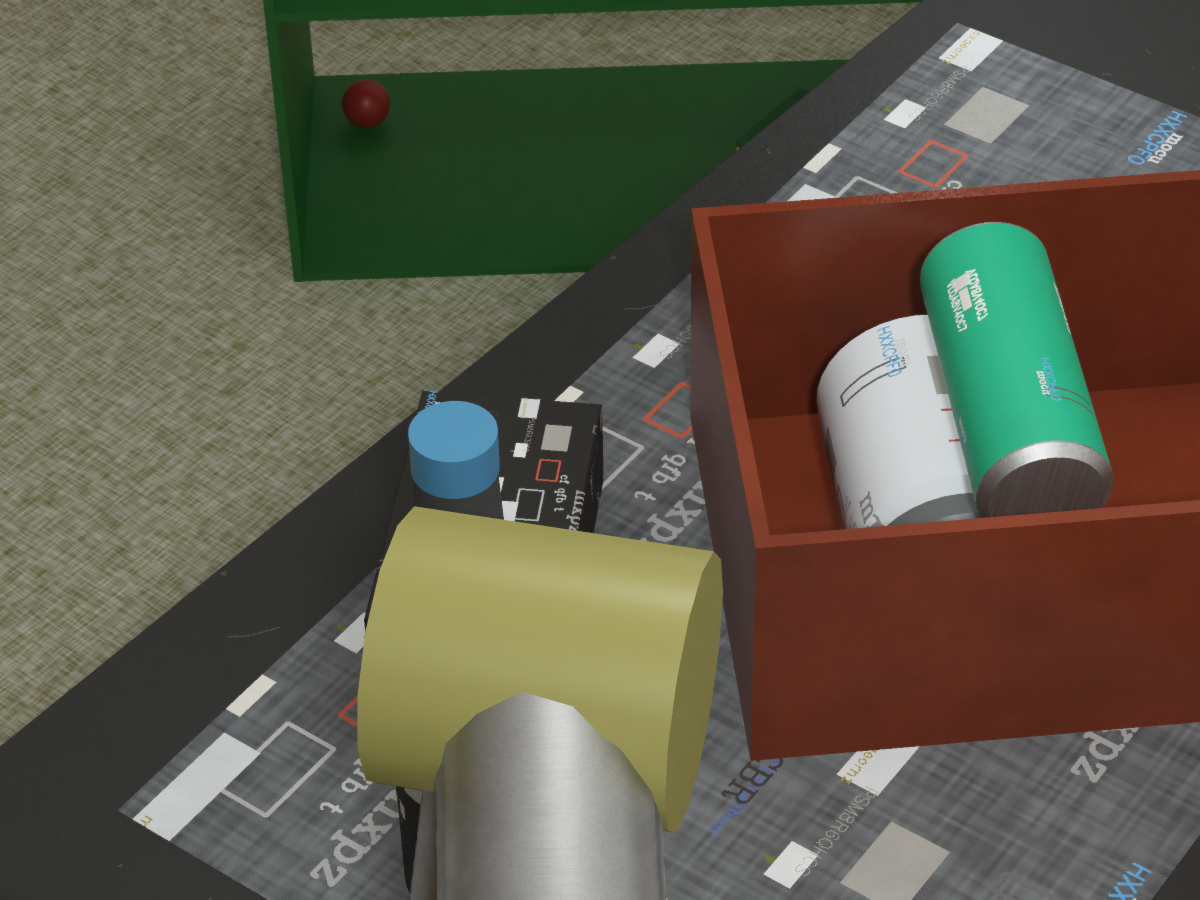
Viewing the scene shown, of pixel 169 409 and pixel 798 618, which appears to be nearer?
pixel 798 618

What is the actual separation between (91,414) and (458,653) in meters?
1.727

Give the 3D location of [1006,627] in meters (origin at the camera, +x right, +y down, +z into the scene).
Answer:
(0.156, 0.068, 1.213)

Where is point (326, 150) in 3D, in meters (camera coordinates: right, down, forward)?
(-0.242, -0.265, 2.789)

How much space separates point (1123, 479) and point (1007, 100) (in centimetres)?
27.4

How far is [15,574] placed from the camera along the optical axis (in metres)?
2.427

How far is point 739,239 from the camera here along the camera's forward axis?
132.0 centimetres

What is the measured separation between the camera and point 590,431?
1325 mm

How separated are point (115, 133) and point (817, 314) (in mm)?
1579

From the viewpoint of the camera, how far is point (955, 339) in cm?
124.5

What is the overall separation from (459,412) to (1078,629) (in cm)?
29.1

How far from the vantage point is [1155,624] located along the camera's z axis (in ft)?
4.004

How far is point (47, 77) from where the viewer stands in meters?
2.887

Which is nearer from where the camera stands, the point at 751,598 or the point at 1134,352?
the point at 751,598

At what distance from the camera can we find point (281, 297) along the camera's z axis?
2658 mm

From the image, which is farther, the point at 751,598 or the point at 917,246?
the point at 917,246

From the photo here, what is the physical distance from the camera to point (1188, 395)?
139.8 centimetres
